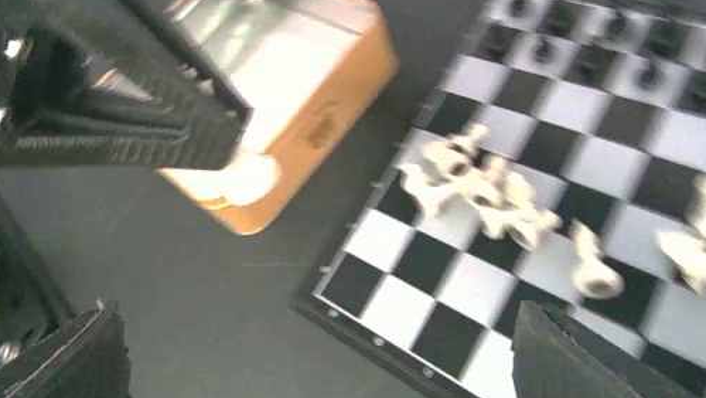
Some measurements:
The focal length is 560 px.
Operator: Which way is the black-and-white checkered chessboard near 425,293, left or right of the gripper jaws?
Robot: right
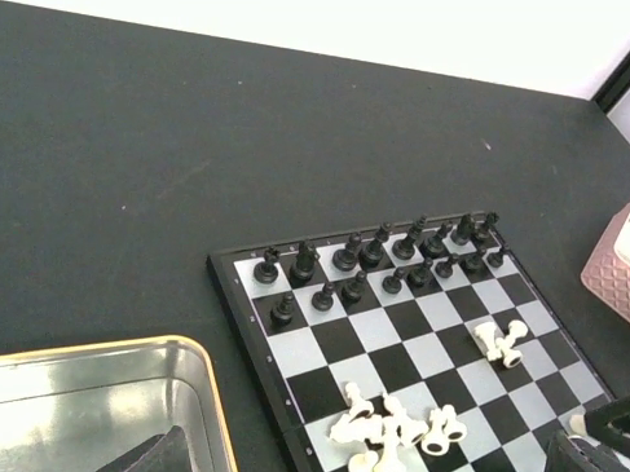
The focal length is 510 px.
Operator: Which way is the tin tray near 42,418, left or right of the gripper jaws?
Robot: left
